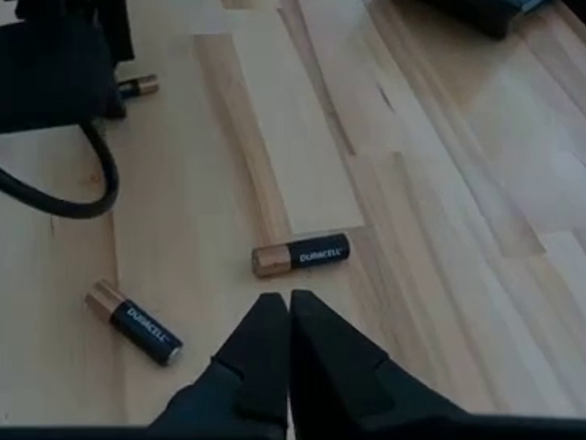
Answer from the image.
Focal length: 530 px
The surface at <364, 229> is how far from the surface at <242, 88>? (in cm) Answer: 12.7 cm
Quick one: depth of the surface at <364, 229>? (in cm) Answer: 29.6 cm
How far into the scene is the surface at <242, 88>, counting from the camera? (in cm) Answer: 34.7 cm
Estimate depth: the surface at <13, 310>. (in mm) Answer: 229 mm
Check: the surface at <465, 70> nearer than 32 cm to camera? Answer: No
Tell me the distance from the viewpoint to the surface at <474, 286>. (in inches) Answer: 11.3 in
